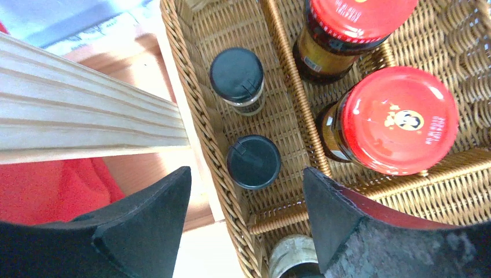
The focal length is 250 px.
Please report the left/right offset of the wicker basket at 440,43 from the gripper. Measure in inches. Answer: 8.3 in right
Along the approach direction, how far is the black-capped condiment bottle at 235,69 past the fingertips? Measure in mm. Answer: 76 mm
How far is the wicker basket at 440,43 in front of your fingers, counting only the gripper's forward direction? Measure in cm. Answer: 17.5 cm
